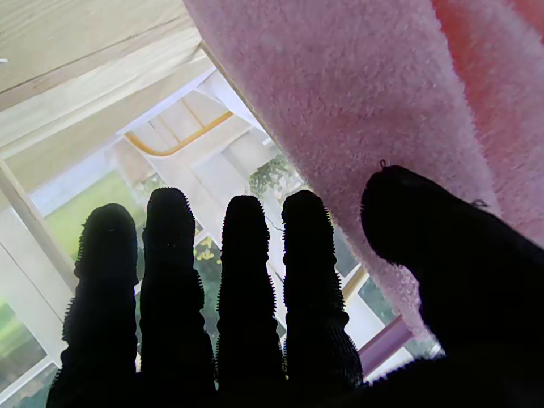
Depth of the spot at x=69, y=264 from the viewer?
Around 10.3in
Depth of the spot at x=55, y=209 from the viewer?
Around 18.8in
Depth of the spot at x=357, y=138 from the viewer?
Around 4.0in
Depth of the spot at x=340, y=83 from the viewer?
Around 3.8in
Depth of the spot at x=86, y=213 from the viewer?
Around 19.1in
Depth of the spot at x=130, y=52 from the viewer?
Around 12.0in
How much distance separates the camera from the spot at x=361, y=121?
Around 3.9in
